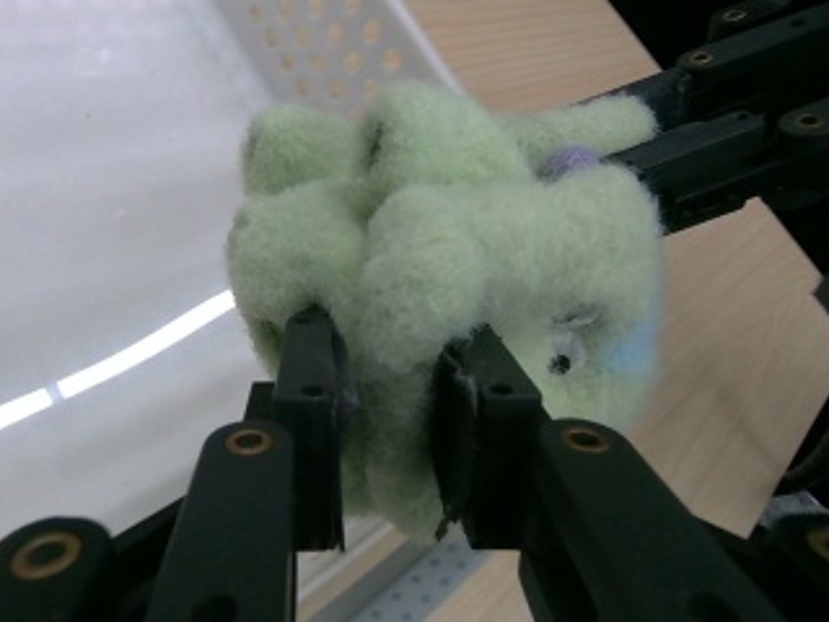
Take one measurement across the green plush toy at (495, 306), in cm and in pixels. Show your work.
True size ≈ 7.1 cm
Edges: (248, 319), (659, 298)
Size in pixels = √((659 - 248)² + (319 - 298)²) = 412 px
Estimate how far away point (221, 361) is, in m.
0.213
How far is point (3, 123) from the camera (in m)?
0.214
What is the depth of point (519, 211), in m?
0.102
